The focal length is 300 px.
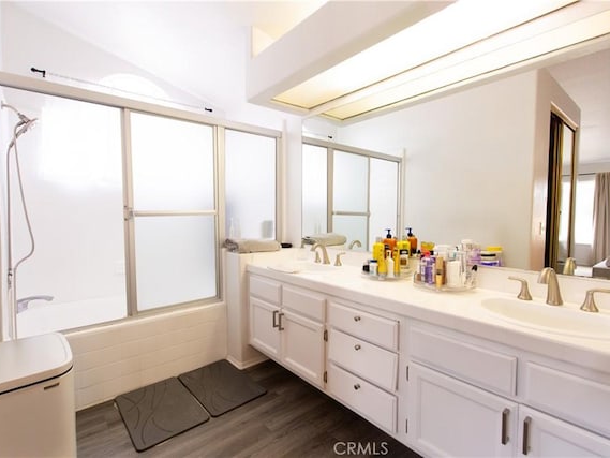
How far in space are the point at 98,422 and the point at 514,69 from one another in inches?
120

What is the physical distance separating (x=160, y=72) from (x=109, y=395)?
3136mm

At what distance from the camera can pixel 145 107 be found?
209cm

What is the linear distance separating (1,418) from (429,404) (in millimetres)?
1732

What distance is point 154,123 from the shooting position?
2200 millimetres

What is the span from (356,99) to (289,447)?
2.17m

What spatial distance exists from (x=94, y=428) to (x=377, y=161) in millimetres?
2446

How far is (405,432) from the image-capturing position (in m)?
1.37

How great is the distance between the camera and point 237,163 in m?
2.67

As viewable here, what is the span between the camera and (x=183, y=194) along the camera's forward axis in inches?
92.8

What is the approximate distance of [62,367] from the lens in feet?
4.16

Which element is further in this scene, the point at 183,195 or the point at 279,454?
the point at 183,195

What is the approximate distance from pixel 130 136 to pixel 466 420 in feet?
8.26

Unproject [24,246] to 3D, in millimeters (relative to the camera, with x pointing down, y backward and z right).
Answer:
(160, -2642, -2624)

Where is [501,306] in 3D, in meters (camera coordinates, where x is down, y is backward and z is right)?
(0.36, -1.40, 0.90)

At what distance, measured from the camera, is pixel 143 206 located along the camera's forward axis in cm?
215

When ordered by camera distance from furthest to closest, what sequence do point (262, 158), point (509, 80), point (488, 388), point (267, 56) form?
1. point (262, 158)
2. point (267, 56)
3. point (509, 80)
4. point (488, 388)

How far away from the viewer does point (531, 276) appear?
1441 mm

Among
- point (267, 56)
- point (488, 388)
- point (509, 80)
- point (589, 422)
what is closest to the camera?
point (589, 422)

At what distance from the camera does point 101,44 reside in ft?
9.40

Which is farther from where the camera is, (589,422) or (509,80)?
(509,80)

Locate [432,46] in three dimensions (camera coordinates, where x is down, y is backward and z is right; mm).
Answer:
(-924, -1525, 643)

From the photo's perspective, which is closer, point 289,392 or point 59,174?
point 289,392
